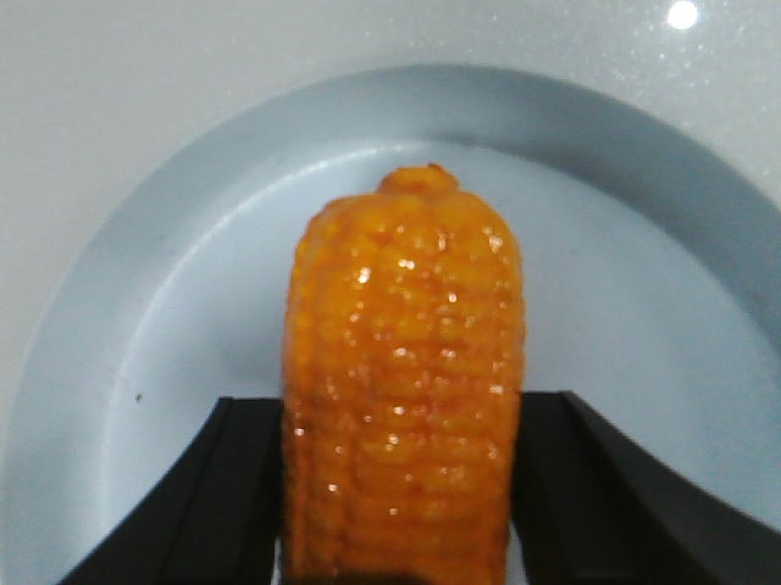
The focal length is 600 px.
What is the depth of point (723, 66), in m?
0.135
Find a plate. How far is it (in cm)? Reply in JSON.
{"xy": [652, 244], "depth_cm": 13.3}
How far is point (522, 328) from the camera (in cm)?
10.4
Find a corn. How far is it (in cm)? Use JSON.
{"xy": [405, 329], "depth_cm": 9.2}
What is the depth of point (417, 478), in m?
0.090
